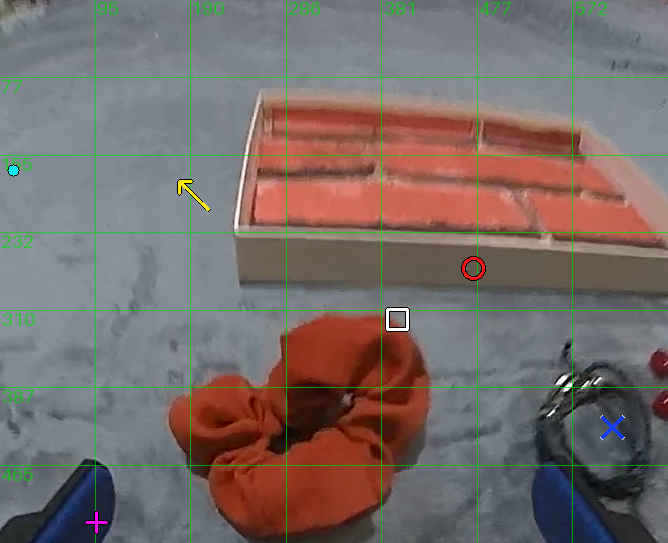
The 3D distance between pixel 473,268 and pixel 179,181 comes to 23 cm.
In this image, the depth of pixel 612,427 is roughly 21 cm.
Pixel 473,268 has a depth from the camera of 28 cm.
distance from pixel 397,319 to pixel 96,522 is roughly 19 cm
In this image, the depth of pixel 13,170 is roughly 39 cm.
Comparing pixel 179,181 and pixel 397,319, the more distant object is pixel 179,181.
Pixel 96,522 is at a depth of 9 cm.
